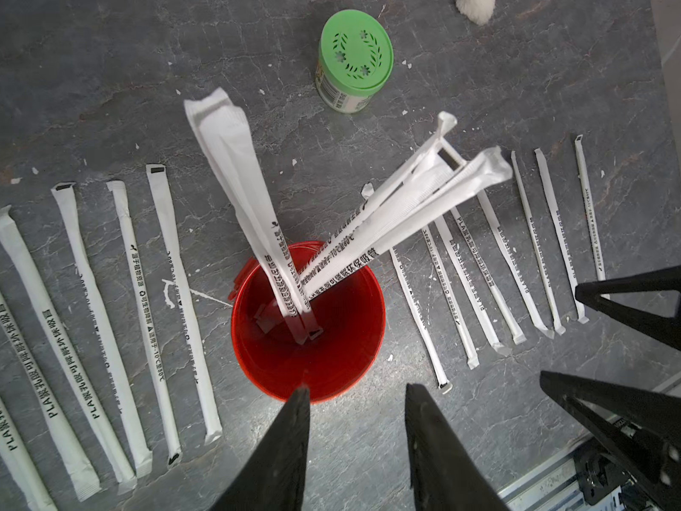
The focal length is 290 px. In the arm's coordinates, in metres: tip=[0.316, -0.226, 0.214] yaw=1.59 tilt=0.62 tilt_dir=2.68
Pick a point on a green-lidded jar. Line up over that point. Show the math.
Green-lidded jar: at (355, 66)
Spot straight below the gripper: (302, 322)
Error right in the picture ≈ 0.043 m
Error up in the picture ≈ 0.209 m
Picture right, in the arm's axes = (cos(yaw), sin(yaw)) = (cos(1.59), sin(1.59)) = (-0.019, 1.000)
Picture up, in the arm's axes = (-sin(yaw), cos(yaw)) = (-1.000, -0.019)
Move = error right × picture right + error up × picture up = 0.043 × (-0.019, 1.000) + 0.209 × (-1.000, -0.019) = (-0.210, 0.039) m
New position = tip + move = (0.316, -0.226) + (-0.210, 0.039) = (0.106, -0.187) m
Length of the move = √((-0.210)² + 0.039²) = 0.214 m
Lined up before moving (within 0.02 m)? 0.214 ≥ 0.02, so no
